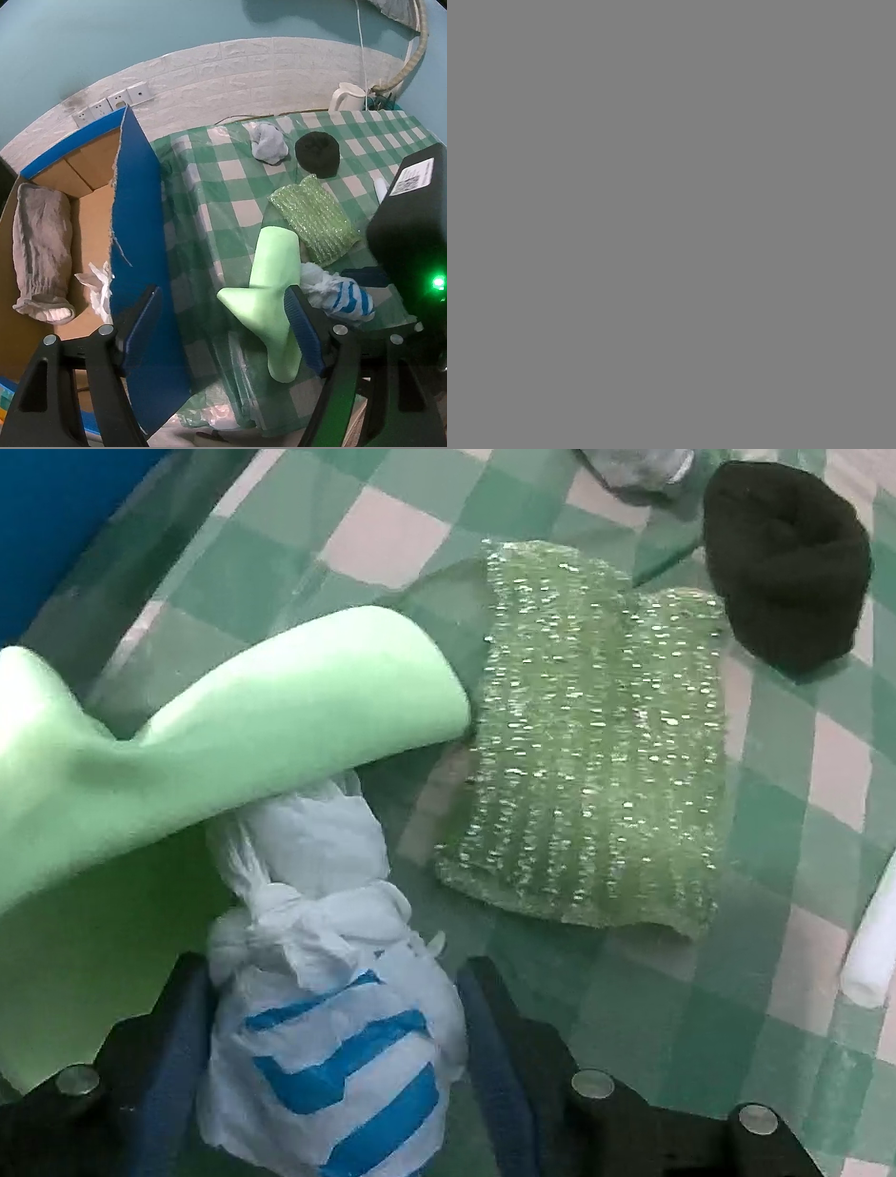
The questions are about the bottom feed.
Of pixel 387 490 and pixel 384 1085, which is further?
pixel 387 490

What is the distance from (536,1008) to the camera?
0.459ft

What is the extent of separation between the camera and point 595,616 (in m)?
0.156

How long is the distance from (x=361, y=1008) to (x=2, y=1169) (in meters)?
0.062

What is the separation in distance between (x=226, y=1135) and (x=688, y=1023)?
119mm

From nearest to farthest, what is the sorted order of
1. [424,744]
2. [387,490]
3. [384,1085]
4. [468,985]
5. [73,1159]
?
1. [73,1159]
2. [384,1085]
3. [468,985]
4. [424,744]
5. [387,490]

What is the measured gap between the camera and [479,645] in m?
0.160

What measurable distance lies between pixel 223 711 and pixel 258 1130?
0.263 ft

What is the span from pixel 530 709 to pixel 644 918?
0.060 meters

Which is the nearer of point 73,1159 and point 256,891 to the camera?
point 73,1159

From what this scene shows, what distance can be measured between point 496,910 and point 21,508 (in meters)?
0.176

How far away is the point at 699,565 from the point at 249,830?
173 millimetres

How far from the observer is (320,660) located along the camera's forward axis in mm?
126

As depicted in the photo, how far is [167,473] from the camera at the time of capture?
0.163 m

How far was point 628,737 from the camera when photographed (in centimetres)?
15.0

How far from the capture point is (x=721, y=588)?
0.172 meters

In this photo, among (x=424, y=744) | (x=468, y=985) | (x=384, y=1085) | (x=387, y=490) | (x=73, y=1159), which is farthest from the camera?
(x=387, y=490)

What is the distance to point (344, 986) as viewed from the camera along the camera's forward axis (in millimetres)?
93

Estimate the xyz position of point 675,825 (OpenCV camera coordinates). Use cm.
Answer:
(6.0, 0.3, 14.6)

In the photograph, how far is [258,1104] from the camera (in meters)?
0.087

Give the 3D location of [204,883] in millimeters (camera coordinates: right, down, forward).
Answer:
(-54, 16, 122)

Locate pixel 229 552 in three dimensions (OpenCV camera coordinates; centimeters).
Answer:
(-5.9, -7.5, 14.6)

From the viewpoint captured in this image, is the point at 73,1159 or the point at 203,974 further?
the point at 203,974
